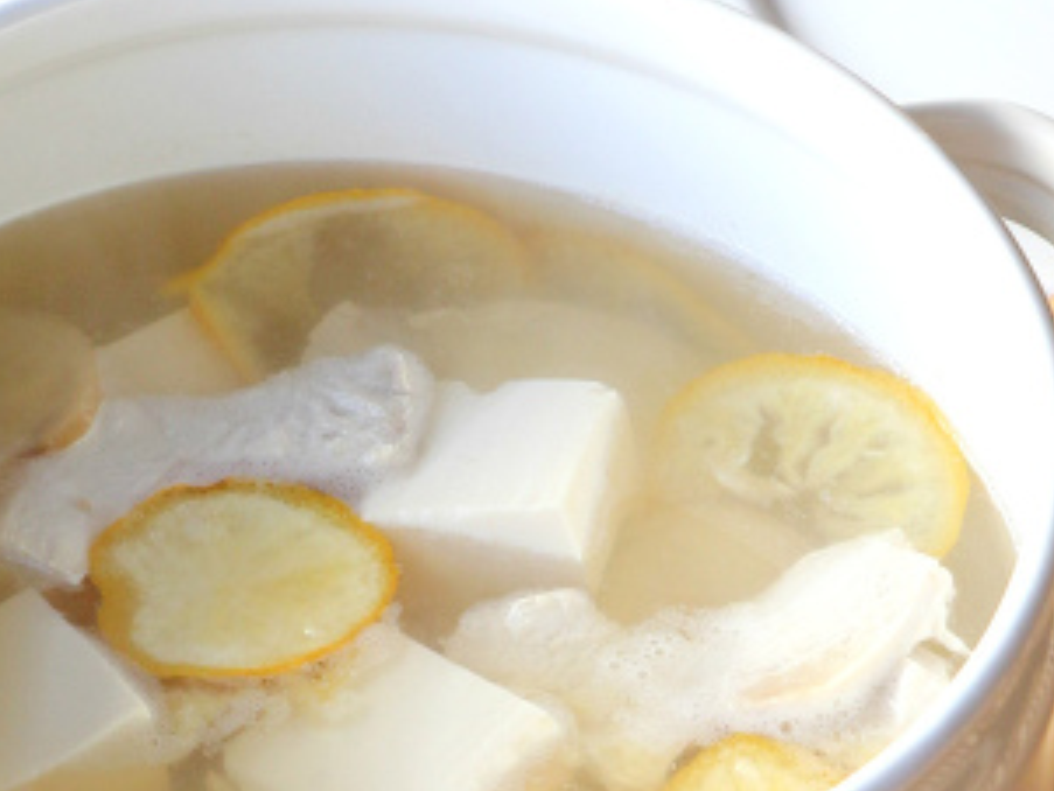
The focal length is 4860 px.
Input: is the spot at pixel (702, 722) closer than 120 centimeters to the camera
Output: yes
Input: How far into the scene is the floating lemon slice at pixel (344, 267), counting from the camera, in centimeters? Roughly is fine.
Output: 78 centimeters.
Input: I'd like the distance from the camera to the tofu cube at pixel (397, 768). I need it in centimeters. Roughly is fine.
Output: About 71 centimeters.
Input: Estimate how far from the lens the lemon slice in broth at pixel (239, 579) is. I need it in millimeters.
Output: It's 739 millimeters away.
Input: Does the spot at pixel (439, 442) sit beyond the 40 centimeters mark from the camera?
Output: yes
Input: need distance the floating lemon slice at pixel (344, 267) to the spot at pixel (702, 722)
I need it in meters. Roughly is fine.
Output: About 0.10 meters apart.
